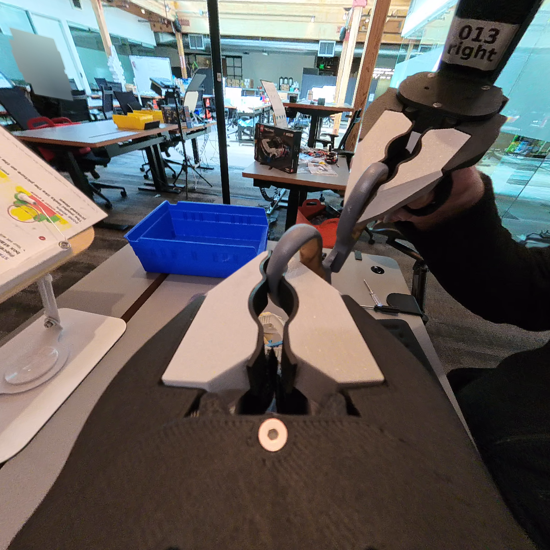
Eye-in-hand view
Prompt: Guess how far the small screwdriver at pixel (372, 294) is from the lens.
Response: 53.3 cm

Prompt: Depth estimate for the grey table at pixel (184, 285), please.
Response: 53.0 cm

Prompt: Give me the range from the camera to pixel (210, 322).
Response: 8.2 cm

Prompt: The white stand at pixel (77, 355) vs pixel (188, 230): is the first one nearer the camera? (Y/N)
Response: Y

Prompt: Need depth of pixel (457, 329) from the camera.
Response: 148.7 cm

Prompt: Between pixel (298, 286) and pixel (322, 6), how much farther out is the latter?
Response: 482.2 cm

